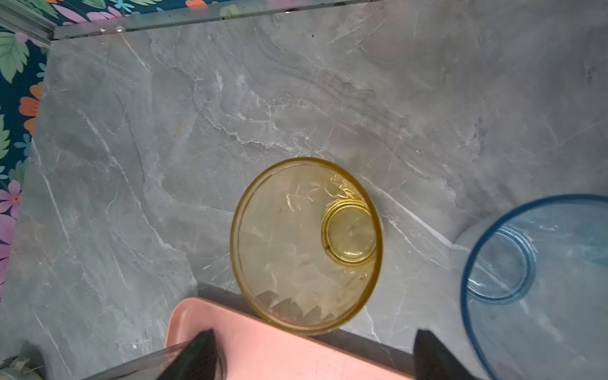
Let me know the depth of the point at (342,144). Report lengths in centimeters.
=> Roughly 28.7 centimeters from the viewpoint.
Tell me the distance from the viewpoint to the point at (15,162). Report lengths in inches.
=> The depth is 20.5 inches.
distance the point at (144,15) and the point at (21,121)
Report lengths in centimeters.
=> About 32.7 centimeters, straight-line.
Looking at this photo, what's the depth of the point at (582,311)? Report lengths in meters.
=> Approximately 0.209 meters.
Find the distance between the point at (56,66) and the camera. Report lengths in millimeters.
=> Roughly 472 millimeters from the viewpoint.
